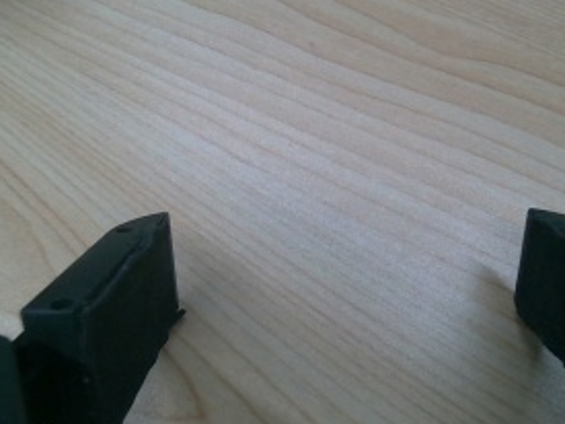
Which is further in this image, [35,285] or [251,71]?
[251,71]

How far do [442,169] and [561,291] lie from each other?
0.051 meters

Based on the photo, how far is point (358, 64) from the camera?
0.450 ft

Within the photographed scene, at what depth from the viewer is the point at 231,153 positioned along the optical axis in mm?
124

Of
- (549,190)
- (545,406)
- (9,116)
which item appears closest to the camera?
(545,406)

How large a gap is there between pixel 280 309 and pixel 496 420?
0.051 metres

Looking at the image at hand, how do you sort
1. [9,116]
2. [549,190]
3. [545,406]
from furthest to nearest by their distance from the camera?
[9,116], [549,190], [545,406]

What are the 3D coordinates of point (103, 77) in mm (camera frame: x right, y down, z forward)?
(-55, -42, 140)

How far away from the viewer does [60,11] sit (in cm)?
15.5

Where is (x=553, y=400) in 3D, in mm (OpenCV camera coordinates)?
(58, 40, 91)

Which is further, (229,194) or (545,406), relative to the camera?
(229,194)

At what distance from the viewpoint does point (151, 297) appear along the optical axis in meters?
0.079

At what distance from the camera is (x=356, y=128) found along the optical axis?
12.6cm

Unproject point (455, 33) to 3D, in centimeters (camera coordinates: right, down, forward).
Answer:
(5.7, -5.8, 14.2)

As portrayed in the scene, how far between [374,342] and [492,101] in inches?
3.16

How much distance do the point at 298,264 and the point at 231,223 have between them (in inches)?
0.80

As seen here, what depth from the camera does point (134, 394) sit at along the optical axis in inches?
2.88

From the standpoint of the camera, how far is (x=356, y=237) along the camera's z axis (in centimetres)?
11.1

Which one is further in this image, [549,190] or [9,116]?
[9,116]

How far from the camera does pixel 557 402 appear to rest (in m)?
0.091

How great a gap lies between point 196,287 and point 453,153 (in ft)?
0.252

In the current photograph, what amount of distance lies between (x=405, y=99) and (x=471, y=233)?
0.148ft

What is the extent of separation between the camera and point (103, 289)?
0.066m
